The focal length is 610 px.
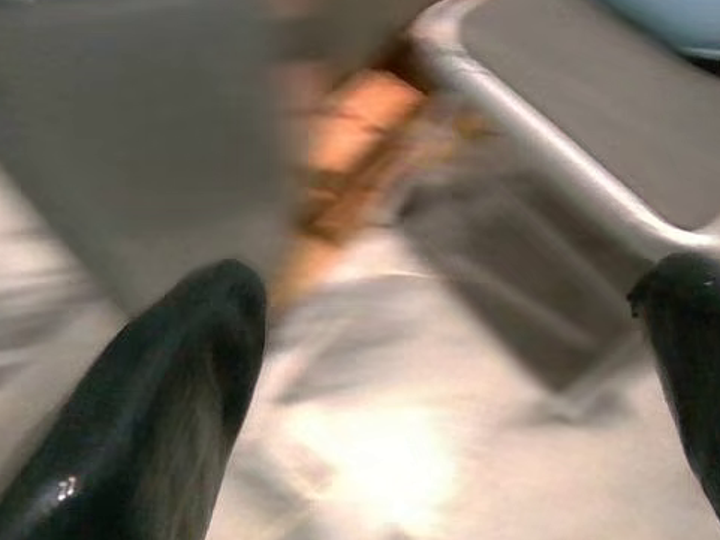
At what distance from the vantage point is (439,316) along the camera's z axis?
0.91 metres

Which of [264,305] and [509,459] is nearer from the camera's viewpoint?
[264,305]

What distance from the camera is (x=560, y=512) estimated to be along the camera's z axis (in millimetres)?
814

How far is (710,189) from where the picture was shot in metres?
0.55

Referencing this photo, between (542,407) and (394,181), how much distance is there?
0.43m

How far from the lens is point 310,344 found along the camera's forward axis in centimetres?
89.2

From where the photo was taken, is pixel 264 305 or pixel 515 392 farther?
pixel 515 392

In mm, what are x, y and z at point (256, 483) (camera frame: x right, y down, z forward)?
(-135, 280, 816)

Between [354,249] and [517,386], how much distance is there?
1.060ft

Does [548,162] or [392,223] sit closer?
[548,162]

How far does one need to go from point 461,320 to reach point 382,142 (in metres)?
0.30

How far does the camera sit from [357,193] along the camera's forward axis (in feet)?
3.23

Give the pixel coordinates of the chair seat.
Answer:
(629, 96)

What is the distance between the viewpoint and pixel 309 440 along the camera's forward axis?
839 millimetres

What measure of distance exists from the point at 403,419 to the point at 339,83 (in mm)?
501

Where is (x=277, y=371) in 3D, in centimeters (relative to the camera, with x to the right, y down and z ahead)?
(-11.6, 14.3, 87.7)

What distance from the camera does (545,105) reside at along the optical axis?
58.6 centimetres

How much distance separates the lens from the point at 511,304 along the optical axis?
92.3 cm
